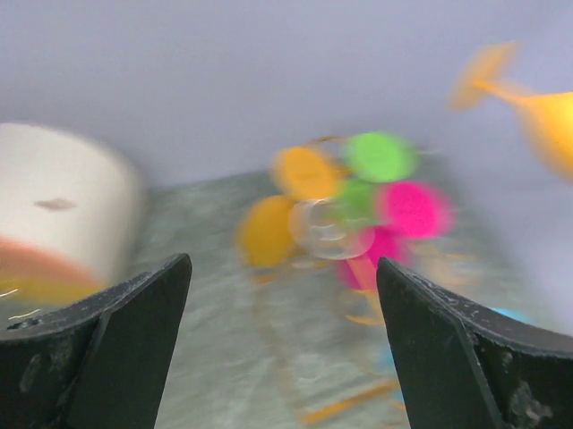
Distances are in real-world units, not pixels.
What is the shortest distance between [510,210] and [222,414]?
2.525 ft

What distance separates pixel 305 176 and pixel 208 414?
0.398m

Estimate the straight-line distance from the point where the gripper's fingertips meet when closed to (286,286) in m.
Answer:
0.554

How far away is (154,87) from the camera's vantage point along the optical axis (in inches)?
21.34

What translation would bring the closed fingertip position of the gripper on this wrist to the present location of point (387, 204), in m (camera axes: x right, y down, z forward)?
(0.116, -0.033, 0.253)

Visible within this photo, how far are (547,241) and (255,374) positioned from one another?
0.694 metres

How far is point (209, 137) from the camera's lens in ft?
2.255

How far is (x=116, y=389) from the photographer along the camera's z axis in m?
0.085

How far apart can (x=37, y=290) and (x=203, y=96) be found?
1.247 ft

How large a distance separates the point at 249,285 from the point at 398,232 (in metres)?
0.361

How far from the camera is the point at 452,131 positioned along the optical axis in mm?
924

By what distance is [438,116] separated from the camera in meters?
0.970

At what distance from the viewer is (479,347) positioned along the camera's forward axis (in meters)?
0.071

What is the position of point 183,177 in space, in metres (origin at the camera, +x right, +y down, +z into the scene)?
(-0.219, -0.086, 0.757)

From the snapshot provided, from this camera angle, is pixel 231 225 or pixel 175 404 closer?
pixel 175 404

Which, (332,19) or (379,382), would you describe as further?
(379,382)

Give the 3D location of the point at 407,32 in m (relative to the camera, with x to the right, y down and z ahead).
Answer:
(0.233, -0.351, 0.661)

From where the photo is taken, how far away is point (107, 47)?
1.515 ft

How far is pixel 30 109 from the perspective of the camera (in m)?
0.487

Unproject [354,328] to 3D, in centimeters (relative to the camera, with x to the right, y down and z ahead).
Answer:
(13.4, 21.8, 68.4)

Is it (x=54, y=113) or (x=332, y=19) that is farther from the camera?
(x=332, y=19)

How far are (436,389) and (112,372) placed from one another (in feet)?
0.270

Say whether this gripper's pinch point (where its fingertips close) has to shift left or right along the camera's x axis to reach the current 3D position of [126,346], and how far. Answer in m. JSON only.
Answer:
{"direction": "left", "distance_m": 0.043}

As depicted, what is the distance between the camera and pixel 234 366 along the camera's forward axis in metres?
0.580

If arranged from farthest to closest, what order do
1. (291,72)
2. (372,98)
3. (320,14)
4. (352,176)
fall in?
(372,98), (291,72), (320,14), (352,176)

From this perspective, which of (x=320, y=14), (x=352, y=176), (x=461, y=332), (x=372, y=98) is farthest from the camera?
(x=372, y=98)

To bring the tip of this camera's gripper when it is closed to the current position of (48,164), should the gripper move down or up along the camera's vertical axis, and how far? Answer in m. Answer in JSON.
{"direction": "up", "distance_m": 0.084}
